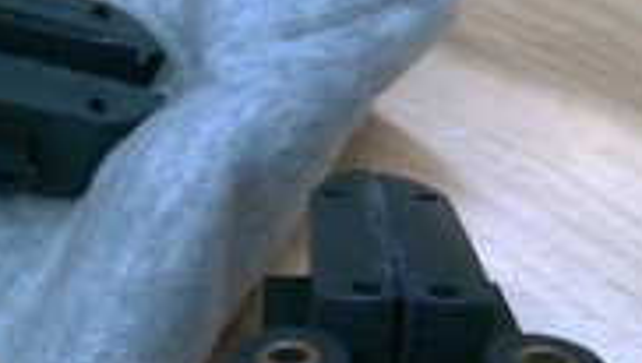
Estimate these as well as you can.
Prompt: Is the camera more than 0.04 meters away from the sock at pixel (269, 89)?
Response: Yep.

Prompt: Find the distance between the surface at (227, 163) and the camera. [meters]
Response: 0.092 meters.

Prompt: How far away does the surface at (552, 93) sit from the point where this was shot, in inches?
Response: 5.6 inches.

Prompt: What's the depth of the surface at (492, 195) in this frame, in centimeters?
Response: 13.2 centimeters.

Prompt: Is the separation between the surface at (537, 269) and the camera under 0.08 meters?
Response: Nope.

